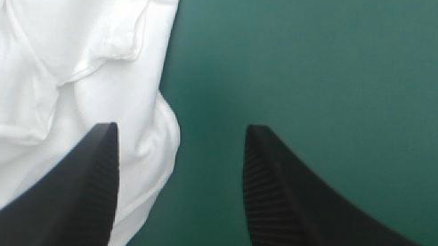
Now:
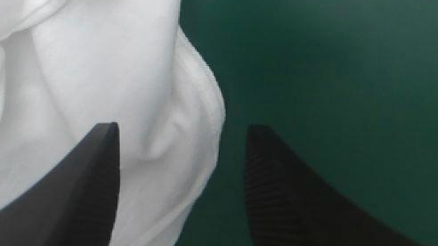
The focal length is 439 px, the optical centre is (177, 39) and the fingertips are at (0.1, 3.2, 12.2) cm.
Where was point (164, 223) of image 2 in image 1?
[141, 199]
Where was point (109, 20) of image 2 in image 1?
[121, 79]
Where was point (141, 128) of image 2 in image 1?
[133, 138]
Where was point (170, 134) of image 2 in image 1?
[149, 144]
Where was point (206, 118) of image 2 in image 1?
[170, 138]
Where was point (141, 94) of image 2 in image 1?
[136, 119]
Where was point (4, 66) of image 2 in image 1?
[56, 101]
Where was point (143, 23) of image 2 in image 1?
[141, 80]
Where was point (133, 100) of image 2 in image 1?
[129, 122]
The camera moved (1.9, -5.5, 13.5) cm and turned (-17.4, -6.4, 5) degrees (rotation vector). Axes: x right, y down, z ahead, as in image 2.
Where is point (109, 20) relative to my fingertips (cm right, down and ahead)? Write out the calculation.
In image 1: (121, 79)
Lens distortion: small
With the camera's turn undone = (121, 79) rotated by (17.4, 6.4, -5) degrees = (168, -53)
Parallax in y = -53 - 20 = -73 px
Pixels from centre = -53 - 39 = -92 px
Depth = (focal length * move down - pixels from centre * move ahead) / parallax = (439 * (-5.5) - (-92) * 13.5) / (-73) = (-2414.5 - (-1242)) / (-73) = -1172.5 / (-73) = 16.1 cm
Right of the camera = (x - centre x) * depth / focal length = (109 - 177) * 16.1 / 439 = -2.5 cm
Down from the camera = (y - centre y) * depth / focal length = (20 - 39) * 16.1 / 439 = -0.7 cm
Offset = (right, down, depth) - fingertips = (-2.5, -0.7, 16.1) - (0.1, 3.2, 12.2) = (-2.6, -3.9, 3.9) cm
Would closing now pinch that exact spot? no
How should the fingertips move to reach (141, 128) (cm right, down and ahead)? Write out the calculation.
In image 1: (133, 138)
Lens distortion: small
With the camera's turn undone = (133, 138) rotated by (17.4, 6.4, -5) degrees = (186, 4)
Parallax in y = 4 - 128 = -124 px
Pixels from centre = 4 - 39 = -35 px
Depth = (focal length * move down - pixels from centre * move ahead) / parallax = (439 * (-5.5) - (-35) * 13.5) / (-124) = (-2414.5 - (-472.5)) / (-124) = -1942 / (-124) = 15.7 cm
Right of the camera = (x - centre x) * depth / focal length = (141 - 177) * 15.7 / 439 = -1.3 cm
Down from the camera = (y - centre y) * depth / focal length = (128 - 39) * 15.7 / 439 = 3.2 cm
Offset = (right, down, depth) - fingertips = (-1.3, 3.2, 15.7) - (0.1, 3.2, 12.2) = (-1.4, 0.0, 3.5) cm
Would closing now pinch that exact spot? no
